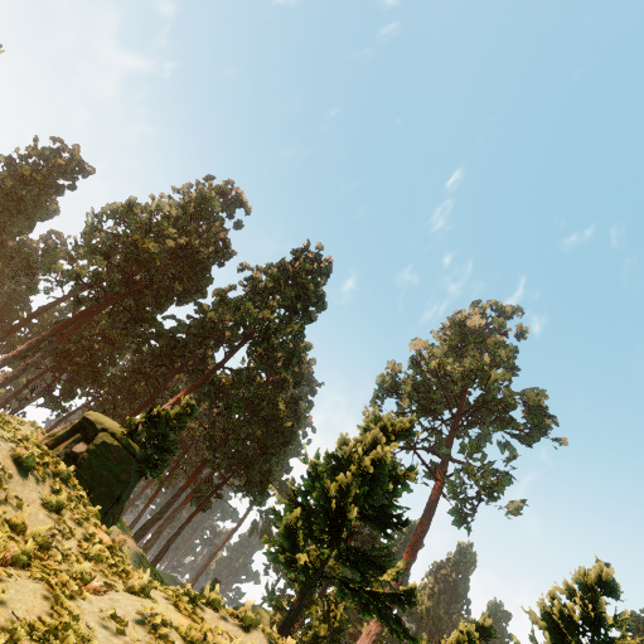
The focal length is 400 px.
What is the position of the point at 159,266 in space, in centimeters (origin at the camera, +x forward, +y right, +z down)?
(4498, -1878, -639)

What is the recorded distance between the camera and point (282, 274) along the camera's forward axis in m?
39.9

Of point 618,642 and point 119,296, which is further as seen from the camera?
point 119,296

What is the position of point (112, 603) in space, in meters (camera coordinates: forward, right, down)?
(7.32, -3.93, 5.27)

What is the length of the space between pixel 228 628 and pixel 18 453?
701cm

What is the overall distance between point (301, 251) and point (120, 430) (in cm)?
3009

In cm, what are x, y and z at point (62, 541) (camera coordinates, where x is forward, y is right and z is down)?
(920, -620, 523)

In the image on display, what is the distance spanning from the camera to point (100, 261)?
35896mm

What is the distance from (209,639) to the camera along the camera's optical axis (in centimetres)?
801

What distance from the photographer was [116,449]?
16163mm

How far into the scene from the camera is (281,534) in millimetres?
12933

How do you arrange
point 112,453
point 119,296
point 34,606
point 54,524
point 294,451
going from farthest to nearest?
point 294,451
point 119,296
point 112,453
point 54,524
point 34,606

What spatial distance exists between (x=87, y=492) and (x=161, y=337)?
29.9 meters

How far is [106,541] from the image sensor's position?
10906 millimetres

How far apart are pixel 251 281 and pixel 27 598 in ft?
105

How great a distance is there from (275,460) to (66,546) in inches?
1385

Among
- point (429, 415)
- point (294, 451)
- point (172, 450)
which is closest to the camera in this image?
point (172, 450)

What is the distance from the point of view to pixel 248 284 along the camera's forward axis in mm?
36407

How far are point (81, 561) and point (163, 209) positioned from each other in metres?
38.1

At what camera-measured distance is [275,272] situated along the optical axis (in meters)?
38.2

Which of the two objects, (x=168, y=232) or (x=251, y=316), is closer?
(x=251, y=316)

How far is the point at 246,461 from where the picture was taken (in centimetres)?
4339

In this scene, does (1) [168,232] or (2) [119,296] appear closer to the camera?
(2) [119,296]
